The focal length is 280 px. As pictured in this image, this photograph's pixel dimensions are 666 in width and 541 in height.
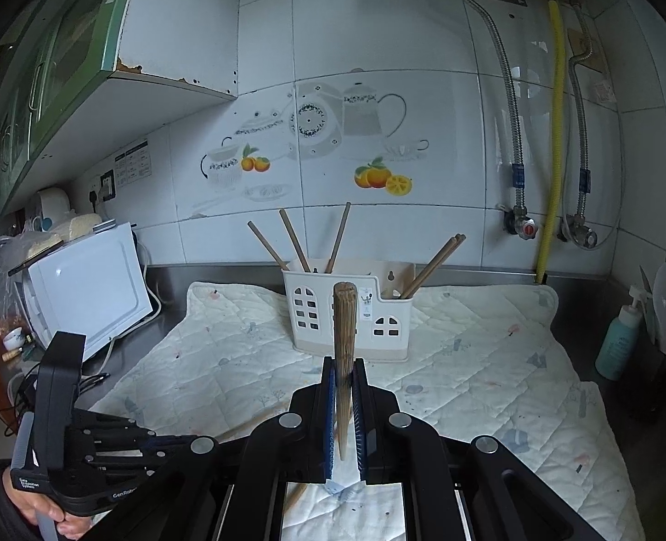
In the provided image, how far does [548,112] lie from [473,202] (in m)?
0.25

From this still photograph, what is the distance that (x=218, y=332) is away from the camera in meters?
0.53

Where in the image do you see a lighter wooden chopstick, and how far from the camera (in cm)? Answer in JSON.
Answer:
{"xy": [344, 323], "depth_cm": 10.2}

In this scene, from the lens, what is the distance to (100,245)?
468 millimetres

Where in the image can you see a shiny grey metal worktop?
[584, 282]

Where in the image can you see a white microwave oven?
(83, 295)

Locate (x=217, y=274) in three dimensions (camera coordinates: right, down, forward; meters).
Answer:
(-0.258, 0.005, 0.601)

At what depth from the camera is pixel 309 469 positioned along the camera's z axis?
63 millimetres

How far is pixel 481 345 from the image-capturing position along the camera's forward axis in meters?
0.42

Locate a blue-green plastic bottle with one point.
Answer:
(618,341)

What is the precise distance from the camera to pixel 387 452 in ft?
0.21

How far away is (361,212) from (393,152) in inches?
4.83

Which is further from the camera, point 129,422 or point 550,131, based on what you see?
point 550,131

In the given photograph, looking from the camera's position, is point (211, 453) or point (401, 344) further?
point (401, 344)

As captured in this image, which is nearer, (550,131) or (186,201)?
(550,131)

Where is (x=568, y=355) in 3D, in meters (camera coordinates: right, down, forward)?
(0.416, 0.138, 0.352)

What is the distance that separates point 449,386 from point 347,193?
14.10 inches

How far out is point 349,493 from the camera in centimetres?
21.1

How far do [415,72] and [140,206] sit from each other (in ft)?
2.35

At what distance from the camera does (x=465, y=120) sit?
0.39 m

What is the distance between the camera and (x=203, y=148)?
0.53 m
